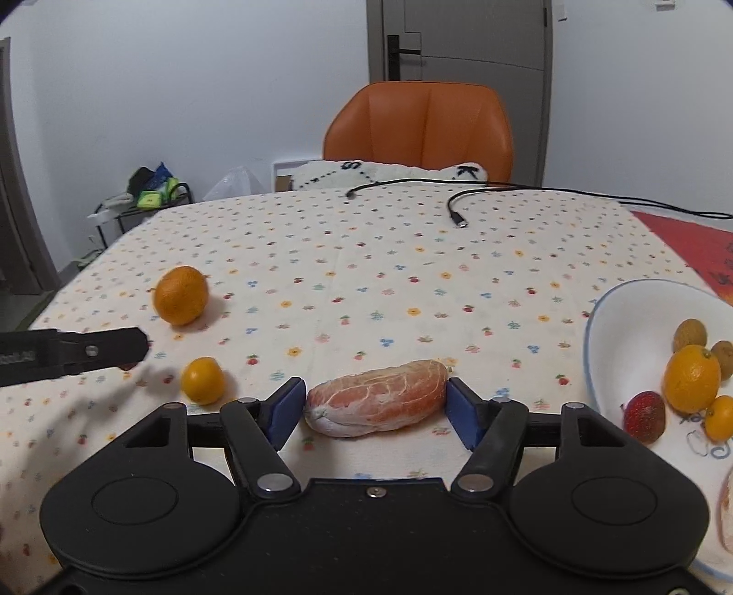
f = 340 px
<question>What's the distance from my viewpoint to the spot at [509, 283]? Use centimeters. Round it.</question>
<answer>In this image, the depth of the spot at [509, 283] is roughly 25 cm.</answer>
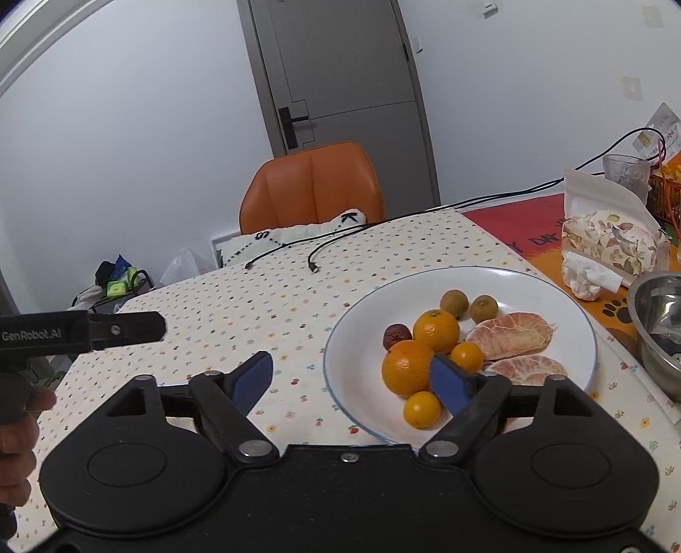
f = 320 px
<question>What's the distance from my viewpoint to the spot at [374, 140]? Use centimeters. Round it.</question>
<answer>In this image, the depth of the spot at [374, 140] is roughly 167 cm.</answer>
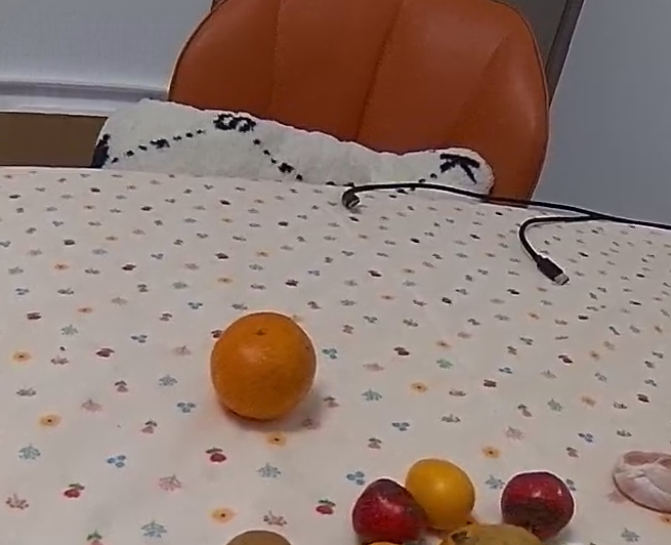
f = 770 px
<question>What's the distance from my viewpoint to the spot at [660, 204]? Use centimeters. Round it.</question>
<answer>In this image, the depth of the spot at [660, 204] is roughly 148 cm.</answer>
